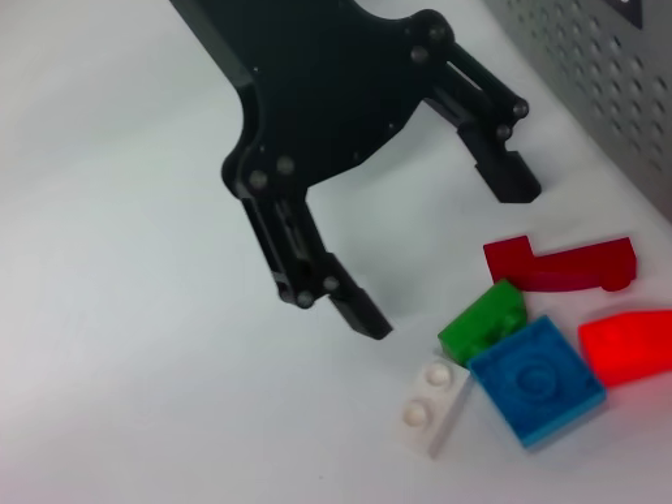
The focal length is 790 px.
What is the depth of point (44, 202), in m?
0.41
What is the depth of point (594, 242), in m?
0.29
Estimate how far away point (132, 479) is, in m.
0.31
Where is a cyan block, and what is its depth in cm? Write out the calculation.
Pixel: (534, 377)
Opposite edges: (499, 408), (576, 352)
Apparent span = sqrt((576 - 499)**2 + (408 - 352)**2) = 95 px
Actual span ~ 3.1 cm
Distance from the camera = focal length * actual span / apparent span = 790 * 3.1 / 95 = 25.8 cm
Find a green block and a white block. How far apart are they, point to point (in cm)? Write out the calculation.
Green block: pixel (496, 314), depth ~ 27.3 cm
White block: pixel (433, 403), depth ~ 27.4 cm
Offset in the image plane ~ 3.8 cm
Depth offset = 27.4 - 27.3 = 0.1 cm
Total distance = sqrt(offset in the image plane**2 + depth offset**2) = sqrt(3.8**2 + 0.1**2) = 3.8 cm
